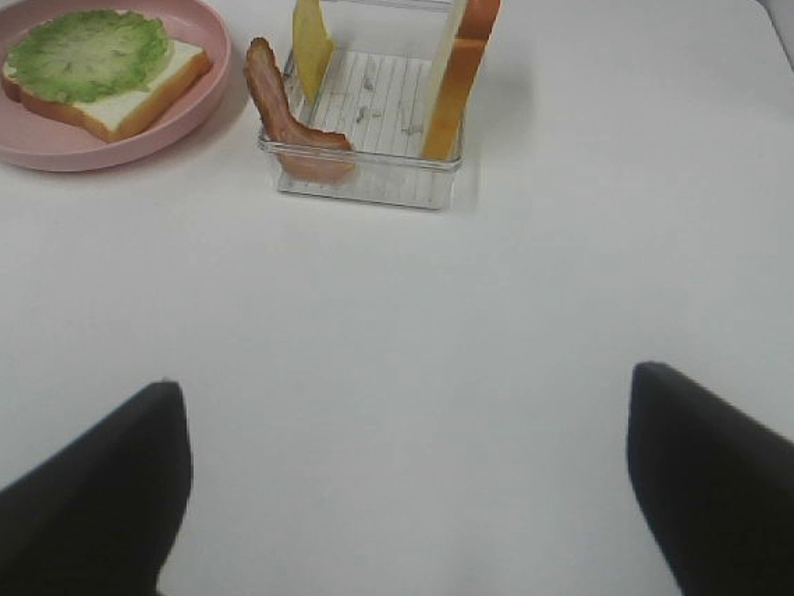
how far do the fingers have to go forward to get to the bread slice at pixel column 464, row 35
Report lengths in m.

0.339 m

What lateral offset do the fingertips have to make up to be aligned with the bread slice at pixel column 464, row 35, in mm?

Right by 47 mm

